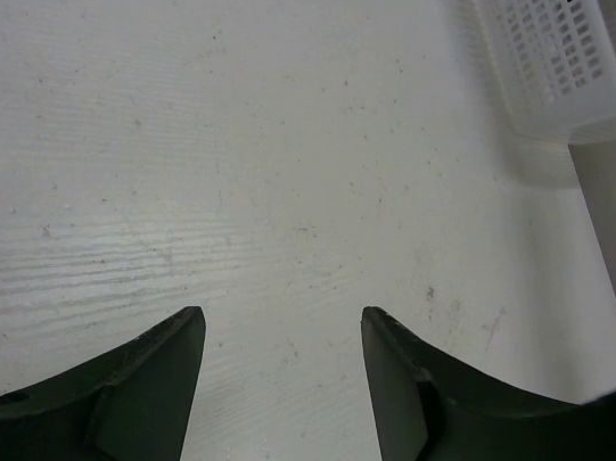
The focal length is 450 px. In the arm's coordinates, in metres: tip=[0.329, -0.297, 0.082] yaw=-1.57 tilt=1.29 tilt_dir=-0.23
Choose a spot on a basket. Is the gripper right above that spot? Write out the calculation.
Basket: pixel (577, 57)
Spot straight below the gripper: (192, 343)
Offset right in the picture ≈ 0.300 m
Offset up in the picture ≈ 0.268 m
Picture right, in the arm's axes = (cos(yaw), sin(yaw)) = (cos(-1.57), sin(-1.57)) = (0.001, -1.000)
Picture up, in the arm's axes = (-sin(yaw), cos(yaw)) = (1.000, 0.001)
Move = offset right × picture right + offset up × picture up = 0.300 × (0.001, -1.000) + 0.268 × (1.000, 0.001) = (0.268, -0.300) m
Target = tip + move = (0.329, -0.297) + (0.268, -0.300) = (0.597, -0.597) m
Length of the move = √(0.268² + (-0.300)²) = 0.402 m
Lined up (within 0.02 m)? 0.402 ≥ 0.02, so no
